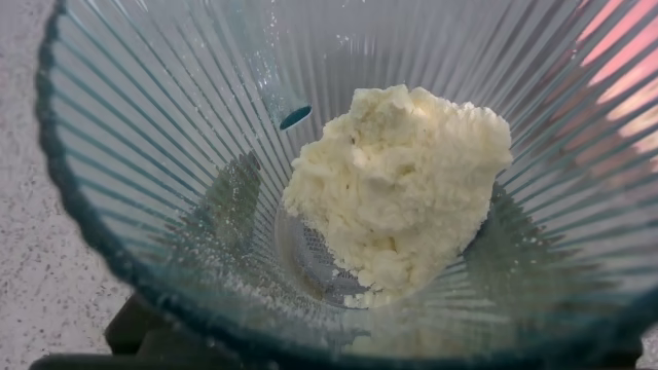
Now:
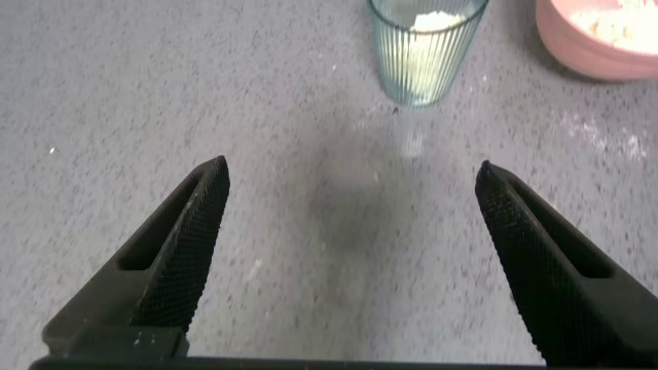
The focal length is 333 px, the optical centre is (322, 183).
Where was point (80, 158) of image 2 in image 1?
out of view
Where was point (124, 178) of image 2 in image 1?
out of view
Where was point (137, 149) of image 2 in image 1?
out of view
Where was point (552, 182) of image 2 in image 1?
out of view
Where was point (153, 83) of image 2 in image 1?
out of view
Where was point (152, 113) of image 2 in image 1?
out of view
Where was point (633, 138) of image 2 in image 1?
out of view
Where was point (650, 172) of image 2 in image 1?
out of view
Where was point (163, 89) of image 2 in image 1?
out of view
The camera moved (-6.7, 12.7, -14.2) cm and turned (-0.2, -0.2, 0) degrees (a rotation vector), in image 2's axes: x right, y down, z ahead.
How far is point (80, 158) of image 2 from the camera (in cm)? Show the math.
Match in image 1: out of view, so can't triangulate
Estimated depth ≈ 37.5 cm
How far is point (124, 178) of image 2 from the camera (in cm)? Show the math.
Match in image 1: out of view, so can't triangulate
Estimated depth ≈ 35.6 cm
